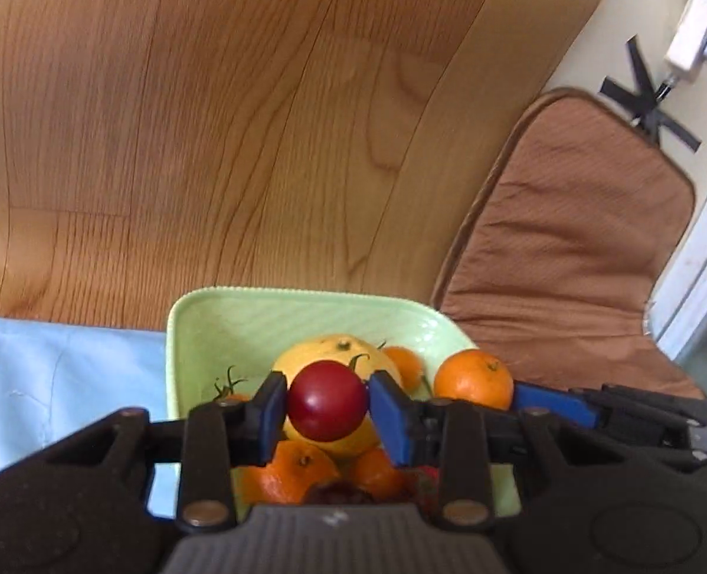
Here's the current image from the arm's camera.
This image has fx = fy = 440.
please estimate depth for point (x=655, y=303)
(A) 25.0 centimetres
(B) 54.7 centimetres

(B) 54.7 centimetres

I'm trying to figure out if point (x=51, y=400) or point (x=648, y=171) is closer to the camera. Which?
(A) point (x=51, y=400)
(B) point (x=648, y=171)

(A) point (x=51, y=400)

distance camera point (x=608, y=405)
(A) 17.3 centimetres
(B) 9.0 centimetres

(A) 17.3 centimetres

